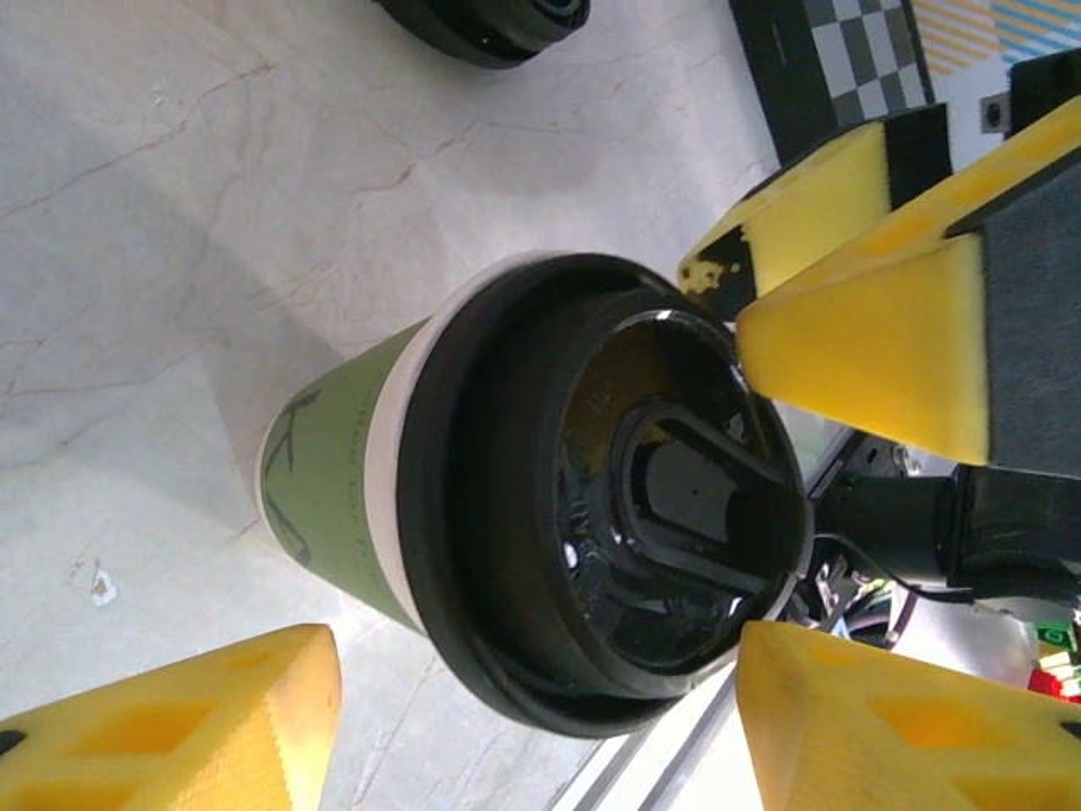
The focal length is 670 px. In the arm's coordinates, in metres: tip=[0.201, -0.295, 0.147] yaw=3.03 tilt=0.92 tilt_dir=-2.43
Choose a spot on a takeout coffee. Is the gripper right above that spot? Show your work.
Takeout coffee: at (558, 490)
Spot straight below the gripper: (483, 646)
Offset right in the image ≈ 0.003 m
Offset up in the image ≈ 0.024 m
Image right, in the arm's axes = (cos(yaw), sin(yaw)) = (cos(3.03), sin(3.03)) = (-0.994, 0.111)
Image up, in the arm's axes = (-sin(yaw), cos(yaw)) = (-0.111, -0.994)
Move = offset right × image right + offset up × image up = 0.003 × (-0.994, 0.111) + 0.024 × (-0.111, -0.994) = (-0.006, -0.024) m
New position = tip + move = (0.201, -0.295) + (-0.006, -0.024) = (0.195, -0.319) m
Length of the move = √((-0.006)² + (-0.024)²) = 0.025 m
Lined up (within 0.02 m)? 0.025 ≥ 0.02, so no
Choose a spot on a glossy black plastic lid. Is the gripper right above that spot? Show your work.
Glossy black plastic lid: at (659, 506)
Spot straight below the gripper: (483, 646)
Offset right in the image ≈ 0.027 m
Offset up in the image ≈ 0.022 m
Image right, in the arm's axes = (cos(yaw), sin(yaw)) = (cos(3.03), sin(3.03)) = (-0.994, 0.111)
Image up, in the arm's axes = (-sin(yaw), cos(yaw)) = (-0.111, -0.994)
Move = offset right × image right + offset up × image up = 0.027 × (-0.994, 0.111) + 0.022 × (-0.111, -0.994) = (-0.029, -0.019) m
New position = tip + move = (0.201, -0.295) + (-0.029, -0.019) = (0.172, -0.314) m
Length of the move = √((-0.029)² + (-0.019)²) = 0.035 m
Lined up (within 0.02 m)? 0.035 ≥ 0.02, so no
